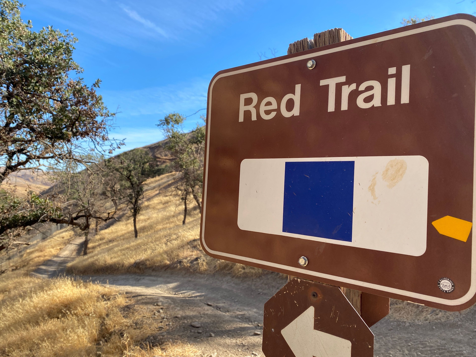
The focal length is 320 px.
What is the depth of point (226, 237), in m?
0.630
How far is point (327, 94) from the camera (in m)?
0.534
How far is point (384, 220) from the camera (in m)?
0.461
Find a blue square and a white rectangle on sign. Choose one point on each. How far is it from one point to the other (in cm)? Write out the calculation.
Blue square: pixel (319, 199), depth ≈ 51.7 cm
White rectangle on sign: pixel (339, 200), depth ≈ 49.8 cm
Offset across the image ≈ 2.6 cm
Depth offset = 51.7 - 49.8 = 1.9 cm
Distance = sqrt(offset across the image^2 + depth offset^2) = sqrt(2.6^2 + 1.9^2) = 3.2 cm
